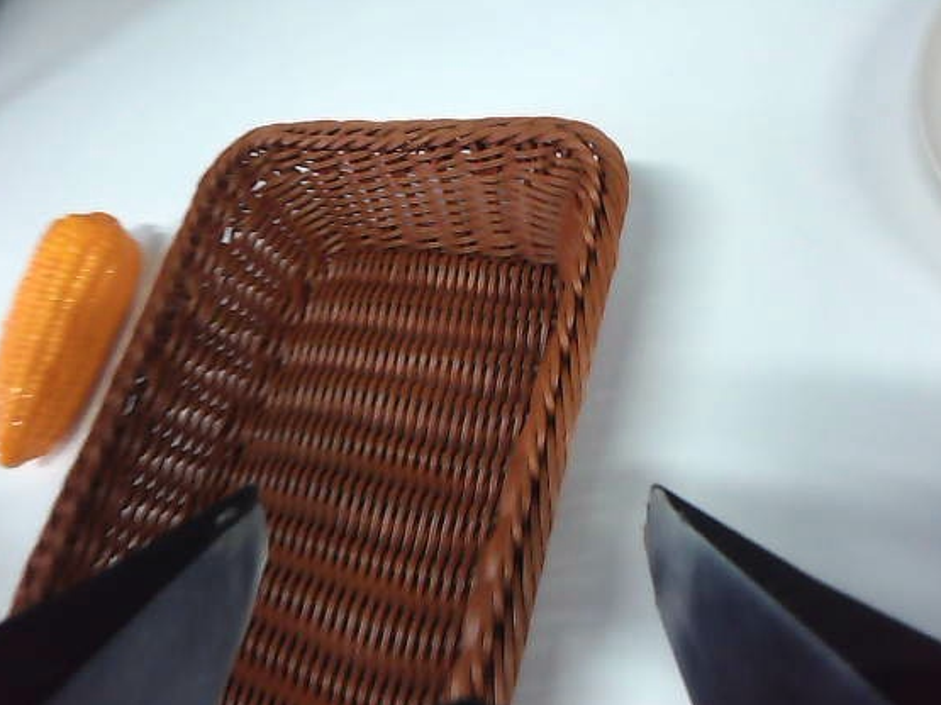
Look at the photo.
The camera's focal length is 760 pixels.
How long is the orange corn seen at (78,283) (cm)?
Probably 13.9 centimeters.
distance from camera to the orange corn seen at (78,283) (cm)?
I'd say 39.1 centimeters.
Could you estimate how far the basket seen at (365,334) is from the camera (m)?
Maybe 0.363 meters.
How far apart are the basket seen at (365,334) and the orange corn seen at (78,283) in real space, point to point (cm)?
~15.4 centimeters
